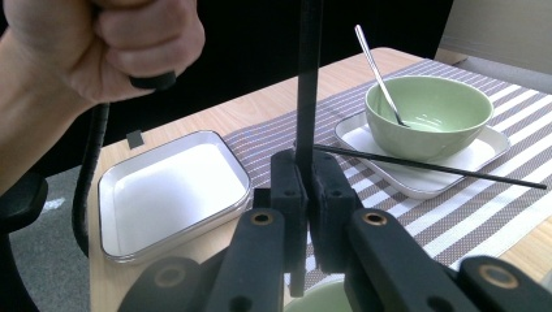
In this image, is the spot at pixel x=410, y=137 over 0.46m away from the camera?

No

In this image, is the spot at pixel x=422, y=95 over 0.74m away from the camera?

No

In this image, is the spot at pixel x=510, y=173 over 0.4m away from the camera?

No

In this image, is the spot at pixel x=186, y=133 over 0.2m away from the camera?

Yes

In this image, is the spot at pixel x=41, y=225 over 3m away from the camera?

No

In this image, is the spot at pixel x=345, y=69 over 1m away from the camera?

No

